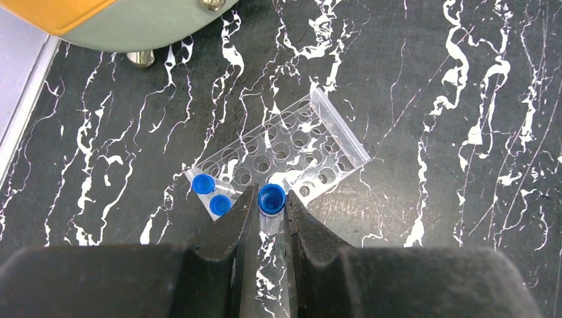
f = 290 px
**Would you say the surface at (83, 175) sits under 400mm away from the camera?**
Yes

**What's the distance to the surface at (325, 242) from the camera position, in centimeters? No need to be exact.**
~8cm

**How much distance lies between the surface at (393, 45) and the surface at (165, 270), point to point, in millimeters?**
~311mm

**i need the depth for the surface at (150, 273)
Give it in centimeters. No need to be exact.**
~3cm

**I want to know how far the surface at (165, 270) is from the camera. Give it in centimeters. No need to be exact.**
~3cm

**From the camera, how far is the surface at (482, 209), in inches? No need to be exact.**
~10in

